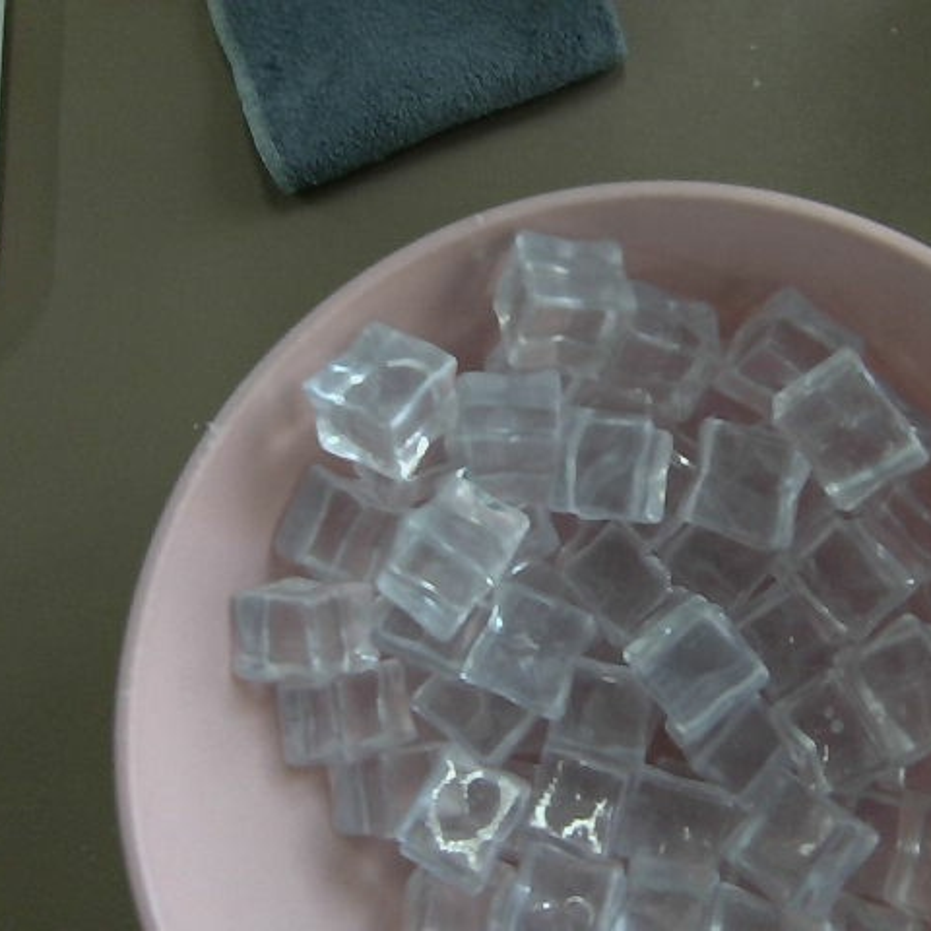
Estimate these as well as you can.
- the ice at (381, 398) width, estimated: 0.030m.
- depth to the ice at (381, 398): 0.191m.
